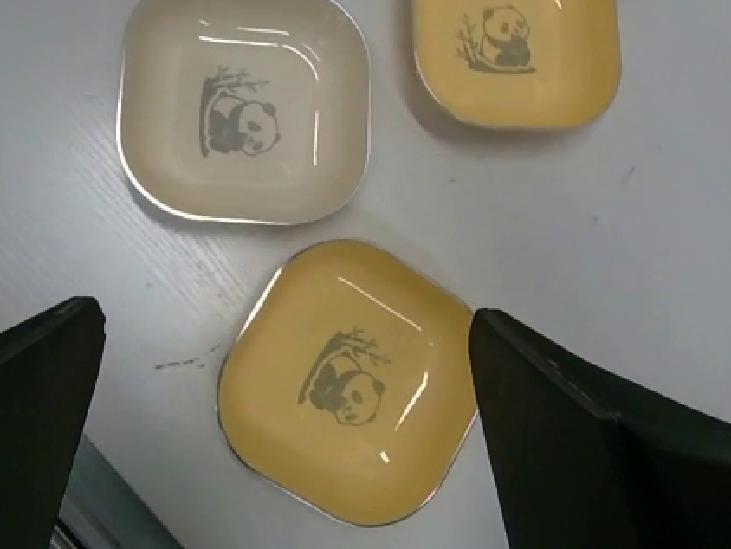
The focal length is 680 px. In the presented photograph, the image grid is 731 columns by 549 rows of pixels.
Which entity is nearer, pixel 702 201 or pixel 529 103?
pixel 529 103

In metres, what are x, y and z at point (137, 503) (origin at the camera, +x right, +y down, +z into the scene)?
(-0.129, 0.130, 0.381)

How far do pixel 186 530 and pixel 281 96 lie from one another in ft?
0.860

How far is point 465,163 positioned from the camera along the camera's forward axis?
450 mm

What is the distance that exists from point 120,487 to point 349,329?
159 millimetres

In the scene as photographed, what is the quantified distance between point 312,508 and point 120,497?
11.0 cm

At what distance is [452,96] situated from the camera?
44.8 cm

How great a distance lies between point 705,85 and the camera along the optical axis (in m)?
0.510

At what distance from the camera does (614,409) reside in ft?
0.301

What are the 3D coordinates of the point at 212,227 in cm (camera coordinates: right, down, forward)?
(-9.2, -2.8, 40.0)

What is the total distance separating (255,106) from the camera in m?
0.409

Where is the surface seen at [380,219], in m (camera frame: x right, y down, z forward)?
(0.009, -0.035, 0.430)

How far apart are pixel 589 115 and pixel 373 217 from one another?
0.155 metres

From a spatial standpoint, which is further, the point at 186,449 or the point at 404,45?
the point at 404,45

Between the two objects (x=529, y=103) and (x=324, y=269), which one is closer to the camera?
(x=324, y=269)

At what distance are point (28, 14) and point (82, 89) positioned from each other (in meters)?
0.054

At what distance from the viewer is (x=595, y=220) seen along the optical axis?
47.4cm

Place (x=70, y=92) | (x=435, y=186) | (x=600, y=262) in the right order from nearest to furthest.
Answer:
(x=70, y=92) < (x=435, y=186) < (x=600, y=262)

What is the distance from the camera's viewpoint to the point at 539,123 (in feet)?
1.470

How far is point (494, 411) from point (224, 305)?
11.28 inches

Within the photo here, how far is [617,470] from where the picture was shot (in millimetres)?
82

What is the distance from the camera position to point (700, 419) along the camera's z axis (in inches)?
3.58

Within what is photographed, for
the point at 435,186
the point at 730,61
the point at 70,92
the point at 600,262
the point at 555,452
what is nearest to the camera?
the point at 555,452
